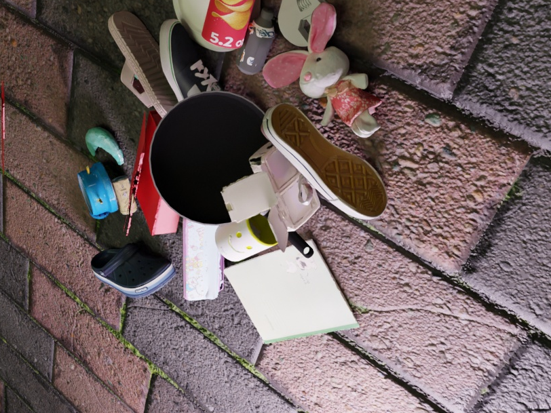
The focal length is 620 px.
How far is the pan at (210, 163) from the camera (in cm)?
106.5
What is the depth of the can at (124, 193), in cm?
138.0
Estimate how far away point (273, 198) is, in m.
0.957
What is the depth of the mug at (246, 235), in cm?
114.9
